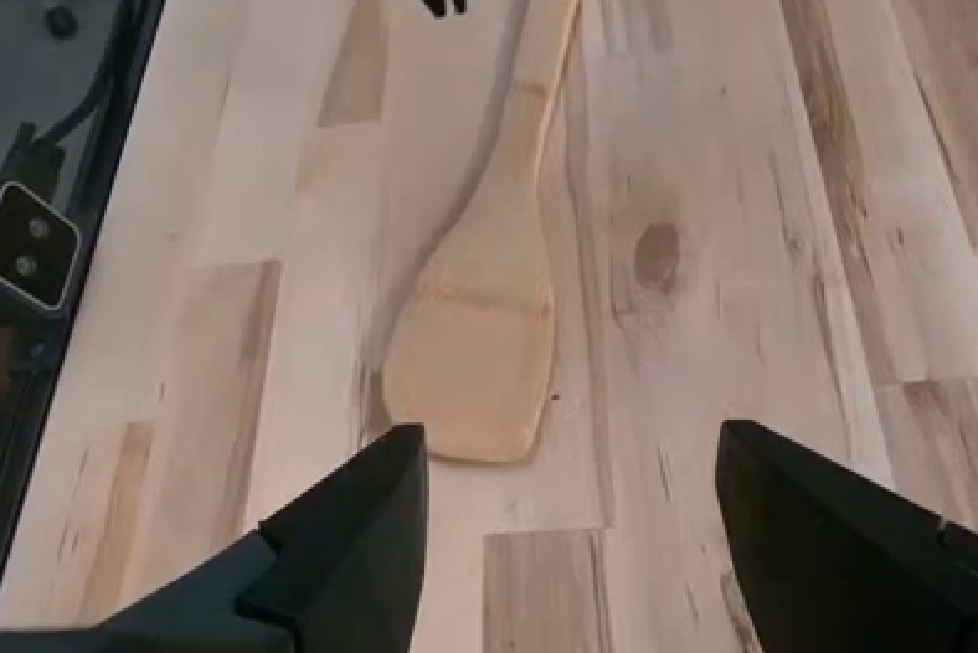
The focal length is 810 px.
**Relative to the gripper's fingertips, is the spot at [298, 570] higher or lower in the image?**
lower

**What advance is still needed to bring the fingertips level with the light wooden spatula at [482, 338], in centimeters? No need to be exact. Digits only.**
18

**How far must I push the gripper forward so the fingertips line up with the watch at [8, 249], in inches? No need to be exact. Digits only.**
8

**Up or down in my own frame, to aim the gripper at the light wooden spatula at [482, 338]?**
down

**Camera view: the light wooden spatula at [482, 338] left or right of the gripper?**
left

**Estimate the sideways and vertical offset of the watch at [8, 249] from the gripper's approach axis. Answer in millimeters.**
left: 209 / down: 32

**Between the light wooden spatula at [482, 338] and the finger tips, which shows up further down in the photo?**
the finger tips

